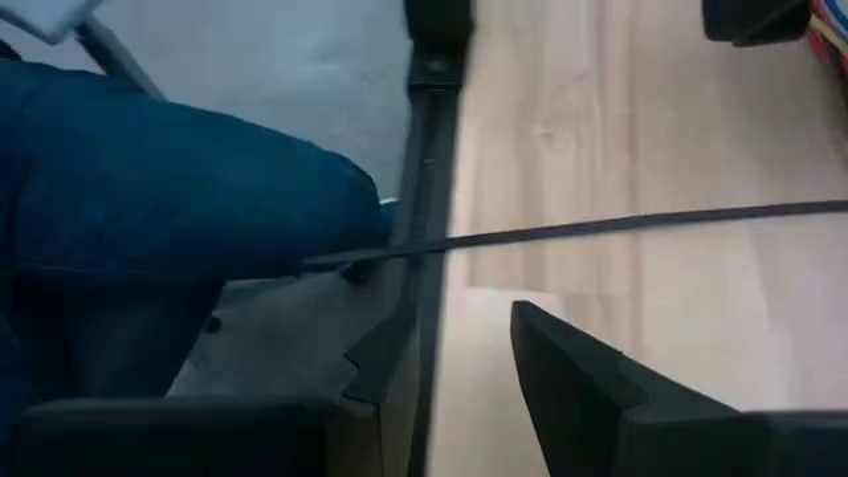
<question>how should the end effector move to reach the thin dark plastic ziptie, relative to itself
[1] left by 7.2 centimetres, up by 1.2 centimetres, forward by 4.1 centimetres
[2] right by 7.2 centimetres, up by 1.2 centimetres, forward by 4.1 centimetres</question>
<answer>2</answer>
